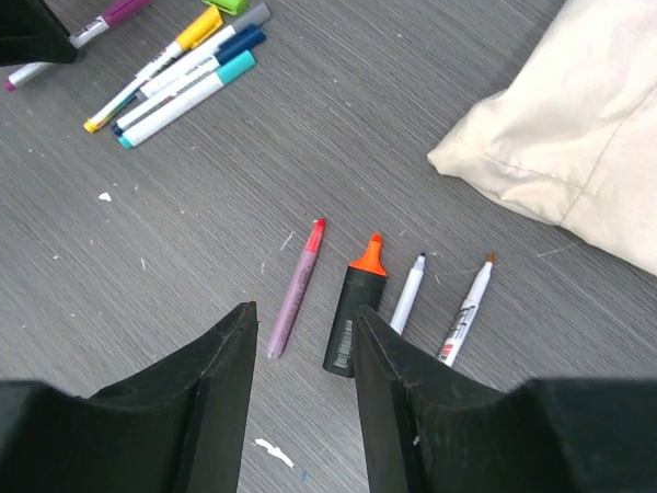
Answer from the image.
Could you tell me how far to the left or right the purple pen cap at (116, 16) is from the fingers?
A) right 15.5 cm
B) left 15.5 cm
B)
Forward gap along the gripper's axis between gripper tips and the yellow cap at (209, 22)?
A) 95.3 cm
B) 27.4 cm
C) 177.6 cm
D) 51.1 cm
B)
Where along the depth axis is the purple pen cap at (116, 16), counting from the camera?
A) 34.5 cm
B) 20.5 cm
A)
